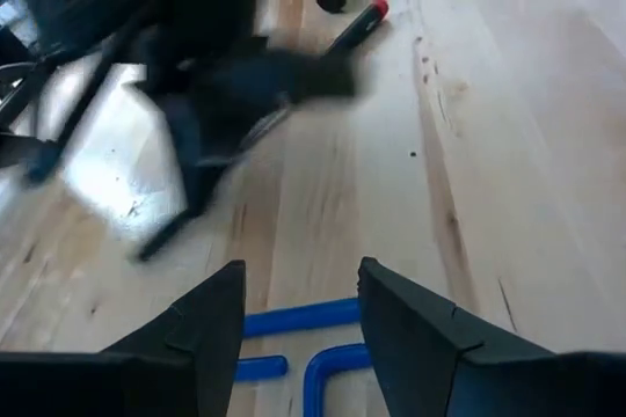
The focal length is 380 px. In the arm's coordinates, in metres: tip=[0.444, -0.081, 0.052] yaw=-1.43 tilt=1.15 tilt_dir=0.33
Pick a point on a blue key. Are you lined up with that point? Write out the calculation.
Blue key: pixel (297, 315)
Spot straight below the gripper: (349, 347)
Error right in the image ~ -0.021 m
Error up in the image ~ 0.017 m
Image right, in the arm's axes = (cos(yaw), sin(yaw)) = (cos(-1.43), sin(-1.43)) = (0.140, -0.990)
Image up, in the arm's axes = (-sin(yaw), cos(yaw)) = (0.990, 0.140)
Move = error right * image right + error up * image up = -0.021 * (0.140, -0.990) + 0.017 * (0.990, 0.140) = (0.014, 0.023) m
Goal = tip + move = (0.444, -0.081) + (0.014, 0.023) = (0.458, -0.058) m
Length of the move = sqrt(0.014**2 + 0.023**2) = 0.027 m
Lined up (within 0.02 m)? 0.027 >= 0.02, so no
